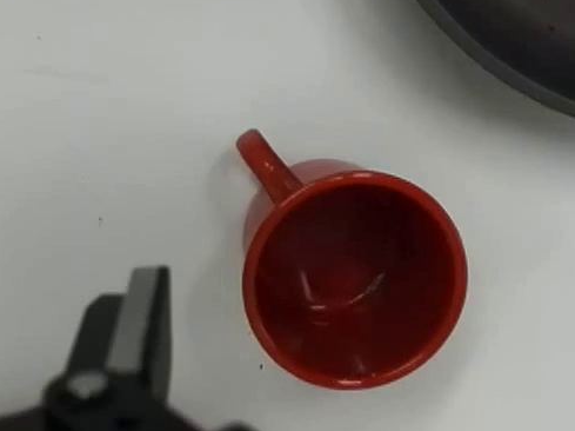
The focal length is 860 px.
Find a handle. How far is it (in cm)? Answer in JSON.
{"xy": [279, 181], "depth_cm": 35.0}
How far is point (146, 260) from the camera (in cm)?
42.1
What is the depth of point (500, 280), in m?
0.437
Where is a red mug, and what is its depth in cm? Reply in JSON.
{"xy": [358, 273], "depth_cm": 42.3}
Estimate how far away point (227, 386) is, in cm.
43.8
